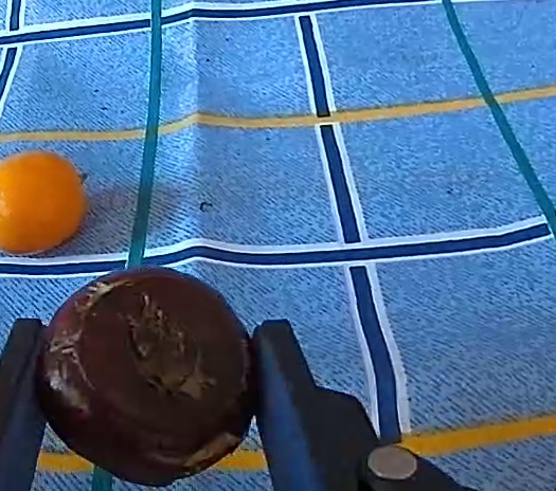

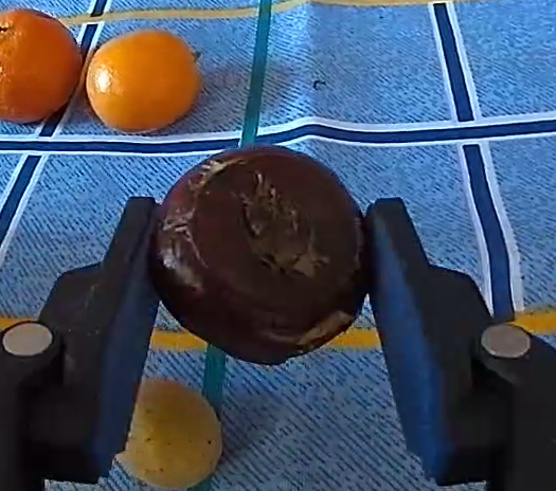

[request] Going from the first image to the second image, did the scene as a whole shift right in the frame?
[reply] yes
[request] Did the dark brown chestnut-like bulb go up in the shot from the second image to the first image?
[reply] no
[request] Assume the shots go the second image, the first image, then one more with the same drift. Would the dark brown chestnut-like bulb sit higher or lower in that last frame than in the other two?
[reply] lower
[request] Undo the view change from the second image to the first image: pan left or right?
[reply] left
